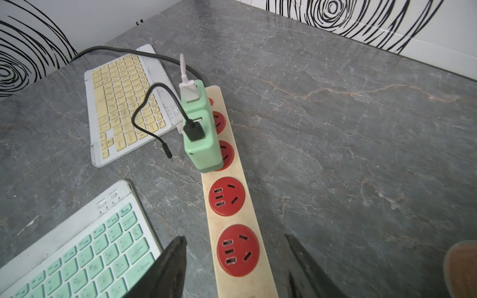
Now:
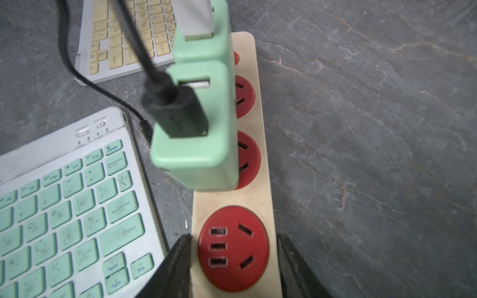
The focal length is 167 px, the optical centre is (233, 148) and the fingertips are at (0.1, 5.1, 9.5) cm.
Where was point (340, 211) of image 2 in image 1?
[282, 217]
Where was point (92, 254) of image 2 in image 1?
[122, 288]
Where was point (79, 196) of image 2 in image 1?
[107, 250]
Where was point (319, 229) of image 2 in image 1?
[270, 232]
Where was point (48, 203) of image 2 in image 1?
[85, 261]
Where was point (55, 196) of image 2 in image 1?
[89, 255]
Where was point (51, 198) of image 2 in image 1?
[86, 257]
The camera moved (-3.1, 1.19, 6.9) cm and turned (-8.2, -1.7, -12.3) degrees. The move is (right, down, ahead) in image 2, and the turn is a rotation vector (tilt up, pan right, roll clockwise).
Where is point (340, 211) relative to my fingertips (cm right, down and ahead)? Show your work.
In image 1: (282, 217)
Lens distortion: small
With the camera's turn undone = (282, 217) rotated by (8.2, 1.7, 12.3) degrees = (272, 200)
Parallax in x = 272 - 340 = -68 px
Pixels from centre = 272 - 233 = 39 px
Depth = (focal length · move right - pixels from centre · move ahead) / parallax = (167 · (-3.1) - 39 · 6.9) / (-68) = (-517.7 - 269.1) / (-68) = -786.8 / (-68) = 11.6 cm
Right of the camera ≈ 7.5 cm
Down from the camera ≈ 4.1 cm
Offset = (right, down, depth) - fingertips = (7.5, 4.1, 11.6) - (0.1, 5.1, 9.5) = (7.4, -1.0, 2.1) cm
Is that point where the fingertips would close? no
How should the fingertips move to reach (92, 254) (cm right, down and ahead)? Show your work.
In image 1: (122, 288)
Lens distortion: small, but non-square pixels can throw off triangulation
Depth ≈ 11.1 cm
Right of the camera ≈ -9.4 cm
Down from the camera ≈ 6.6 cm
Offset = (right, down, depth) - fingertips = (-9.4, 6.6, 11.1) - (0.1, 5.1, 9.5) = (-9.5, 1.5, 1.6) cm
Is that point where the fingertips would close? no
